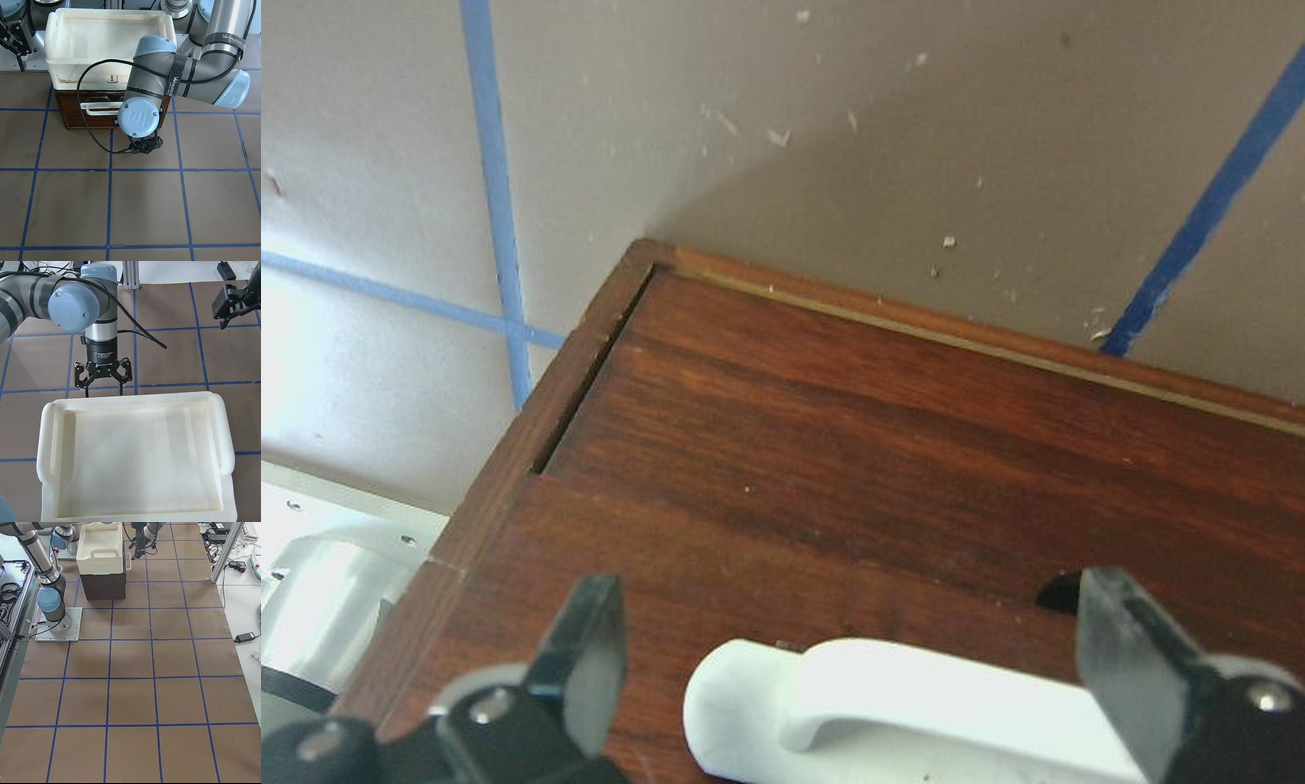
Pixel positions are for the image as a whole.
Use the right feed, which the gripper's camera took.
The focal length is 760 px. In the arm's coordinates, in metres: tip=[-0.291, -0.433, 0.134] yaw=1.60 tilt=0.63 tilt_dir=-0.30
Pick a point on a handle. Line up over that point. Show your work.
Handle: at (913, 719)
Where the gripper would land: (930, 208)
Offset right in the picture ≈ 0.017 m (measured in the arm's xy plane; from this camera angle, the point appears left of the landing spot)
Offset up in the picture ≈ -0.032 m
Picture right, in the arm's axes = (cos(yaw), sin(yaw)) = (cos(1.60), sin(1.60)) = (-0.029, 1.000)
Picture up, in the arm's axes = (-sin(yaw), cos(yaw)) = (-1.000, -0.029)
Move = offset right * picture right + offset up * picture up = 0.017 * (-0.029, 1.000) + (-0.032) * (-1.000, -0.029) = (0.032, 0.018) m
Target = tip + move = (-0.291, -0.433) + (0.032, 0.018) = (-0.259, -0.415) m
Length of the move = sqrt(0.032^2 + 0.018^2) = 0.037 m
Lined up already (within 0.02 m)? 0.037 >= 0.02, so no
